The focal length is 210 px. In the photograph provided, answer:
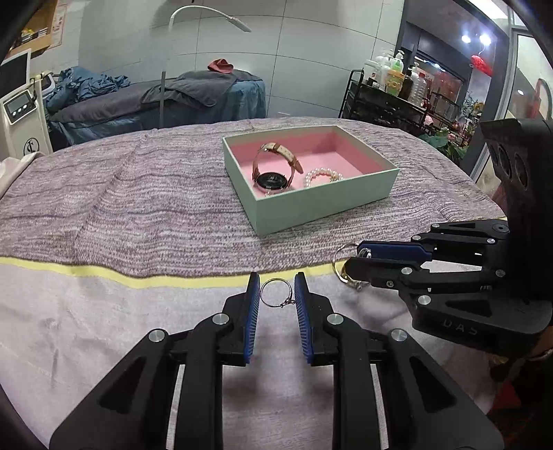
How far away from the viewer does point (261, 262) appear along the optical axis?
0.626 ft

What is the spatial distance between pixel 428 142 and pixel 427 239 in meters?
2.388

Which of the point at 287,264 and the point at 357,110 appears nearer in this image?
the point at 287,264

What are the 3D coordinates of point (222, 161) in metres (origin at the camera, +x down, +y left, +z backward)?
(-0.096, 0.082, -0.311)

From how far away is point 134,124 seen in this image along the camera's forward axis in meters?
0.746

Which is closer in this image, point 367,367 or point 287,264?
point 367,367

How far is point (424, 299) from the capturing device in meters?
0.080

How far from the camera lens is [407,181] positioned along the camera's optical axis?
305mm

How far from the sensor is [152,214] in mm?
211

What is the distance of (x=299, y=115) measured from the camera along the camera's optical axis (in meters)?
1.305

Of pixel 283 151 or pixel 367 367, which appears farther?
pixel 283 151

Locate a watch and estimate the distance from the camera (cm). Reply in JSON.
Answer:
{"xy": [273, 180], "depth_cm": 26.7}

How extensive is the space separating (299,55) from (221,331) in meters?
1.462

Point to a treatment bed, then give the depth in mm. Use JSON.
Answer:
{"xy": [156, 100], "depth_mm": 660}

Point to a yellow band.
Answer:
(104, 273)

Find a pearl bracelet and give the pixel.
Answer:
(323, 171)

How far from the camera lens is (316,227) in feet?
0.743

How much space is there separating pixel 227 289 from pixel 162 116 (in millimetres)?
752

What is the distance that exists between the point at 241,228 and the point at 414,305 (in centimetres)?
17.5

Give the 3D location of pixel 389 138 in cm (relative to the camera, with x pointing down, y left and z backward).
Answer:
(-20.9, -27.8, -44.1)

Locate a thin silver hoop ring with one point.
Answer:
(286, 303)

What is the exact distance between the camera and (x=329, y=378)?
0.370 ft
